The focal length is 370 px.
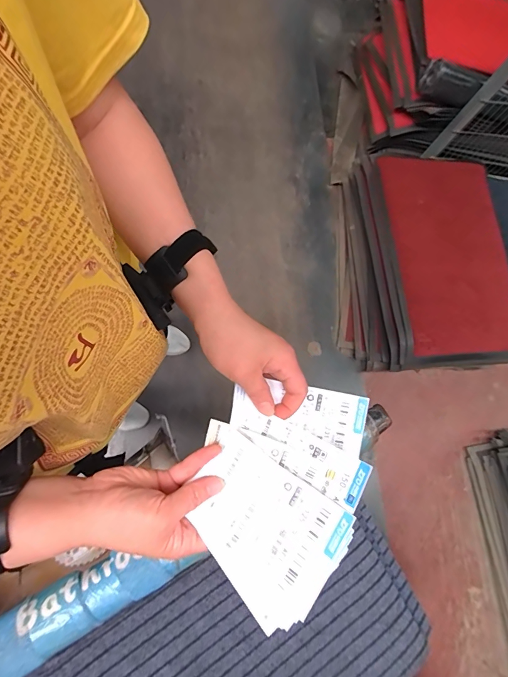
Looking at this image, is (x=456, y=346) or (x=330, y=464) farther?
(x=456, y=346)

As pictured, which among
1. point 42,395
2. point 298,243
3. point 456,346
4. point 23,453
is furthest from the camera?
point 298,243

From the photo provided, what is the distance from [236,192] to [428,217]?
0.850 meters

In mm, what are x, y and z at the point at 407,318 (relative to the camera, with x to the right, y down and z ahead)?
(581, -77, 1414)

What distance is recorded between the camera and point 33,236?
18.4 centimetres

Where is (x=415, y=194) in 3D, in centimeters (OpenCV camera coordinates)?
(67.8, -60.5, 156.7)

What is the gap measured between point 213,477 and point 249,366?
0.105m

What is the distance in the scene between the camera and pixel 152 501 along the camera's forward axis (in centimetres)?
29.8

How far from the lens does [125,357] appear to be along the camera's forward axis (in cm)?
32.2

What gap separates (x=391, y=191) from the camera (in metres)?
1.570

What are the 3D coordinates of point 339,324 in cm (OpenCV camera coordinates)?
(36.7, -6.1, 160.0)

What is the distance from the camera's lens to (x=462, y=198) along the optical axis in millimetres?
1586

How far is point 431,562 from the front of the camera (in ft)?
4.792

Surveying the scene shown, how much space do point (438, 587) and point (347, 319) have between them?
1108 millimetres

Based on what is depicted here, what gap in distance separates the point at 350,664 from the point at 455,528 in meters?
0.808

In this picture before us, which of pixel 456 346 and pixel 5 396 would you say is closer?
pixel 5 396

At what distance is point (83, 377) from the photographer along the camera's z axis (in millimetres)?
268

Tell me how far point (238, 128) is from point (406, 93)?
73.8 centimetres

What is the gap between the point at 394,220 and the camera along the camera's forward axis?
1550mm

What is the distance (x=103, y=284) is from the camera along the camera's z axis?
246 millimetres

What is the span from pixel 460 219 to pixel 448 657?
1715mm

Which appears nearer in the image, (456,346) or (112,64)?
(112,64)

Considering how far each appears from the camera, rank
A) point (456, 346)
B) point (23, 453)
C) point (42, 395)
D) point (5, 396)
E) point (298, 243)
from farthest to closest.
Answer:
1. point (298, 243)
2. point (456, 346)
3. point (23, 453)
4. point (42, 395)
5. point (5, 396)
